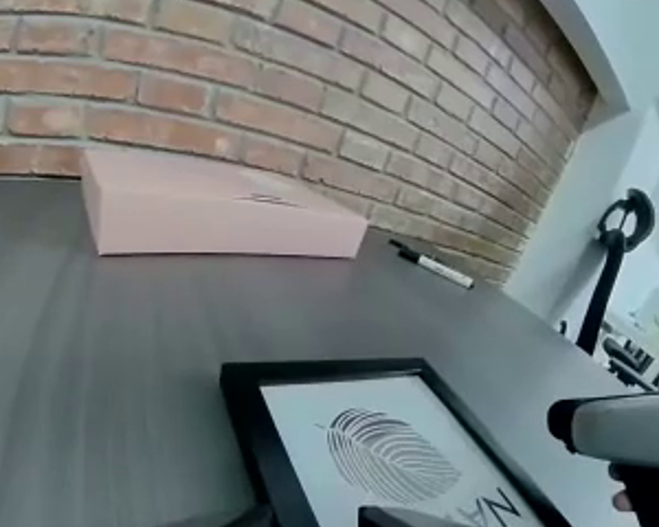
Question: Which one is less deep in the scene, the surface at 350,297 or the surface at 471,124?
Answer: The surface at 350,297.

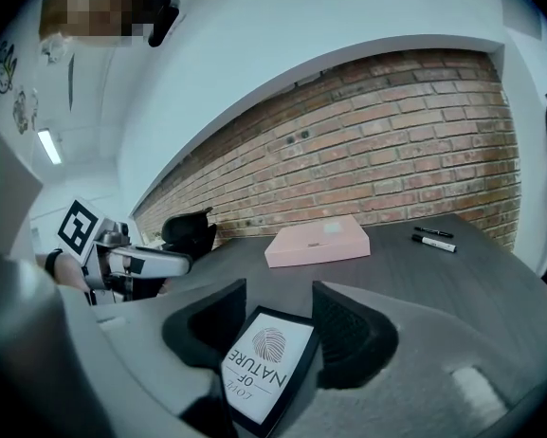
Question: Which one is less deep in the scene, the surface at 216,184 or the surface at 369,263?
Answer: The surface at 369,263.

